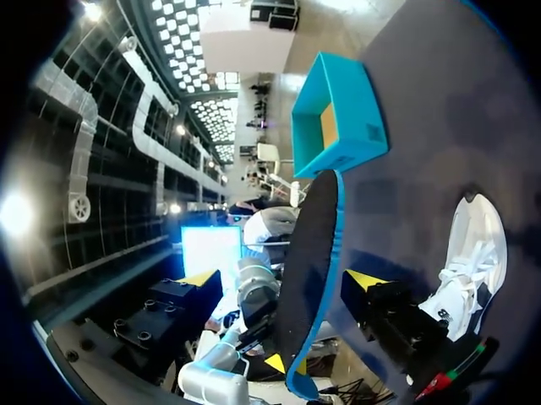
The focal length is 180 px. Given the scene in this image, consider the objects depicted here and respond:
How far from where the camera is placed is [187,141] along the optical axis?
6454 mm

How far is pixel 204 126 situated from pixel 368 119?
787.8 centimetres

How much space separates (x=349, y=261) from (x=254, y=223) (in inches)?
79.52

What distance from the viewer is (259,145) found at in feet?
9.56

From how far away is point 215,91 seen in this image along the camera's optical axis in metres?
5.64

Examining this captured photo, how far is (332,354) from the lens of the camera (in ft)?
6.11

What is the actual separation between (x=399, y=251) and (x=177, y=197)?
7.61m

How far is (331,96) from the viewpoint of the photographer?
326mm

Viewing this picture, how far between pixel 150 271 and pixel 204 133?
235.37 inches

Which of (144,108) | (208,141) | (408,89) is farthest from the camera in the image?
(208,141)

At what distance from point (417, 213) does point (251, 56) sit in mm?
5509

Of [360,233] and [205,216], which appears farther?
[205,216]

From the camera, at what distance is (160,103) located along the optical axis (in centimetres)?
435.5

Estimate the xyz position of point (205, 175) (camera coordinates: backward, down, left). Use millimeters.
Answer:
(-7240, -1386, 3352)

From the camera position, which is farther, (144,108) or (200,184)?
(200,184)

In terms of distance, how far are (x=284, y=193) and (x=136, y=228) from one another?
4673 mm

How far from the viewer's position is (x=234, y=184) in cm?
697.8

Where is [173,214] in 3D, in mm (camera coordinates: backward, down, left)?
(-6151, 292, 4315)

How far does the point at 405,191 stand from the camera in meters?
0.31

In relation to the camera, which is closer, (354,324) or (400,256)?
(400,256)

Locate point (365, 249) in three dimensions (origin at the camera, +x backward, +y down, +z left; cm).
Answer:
(-46.1, 12.0, -23.9)

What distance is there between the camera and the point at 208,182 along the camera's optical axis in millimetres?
7278

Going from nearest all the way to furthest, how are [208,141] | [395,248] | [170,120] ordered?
[395,248], [170,120], [208,141]
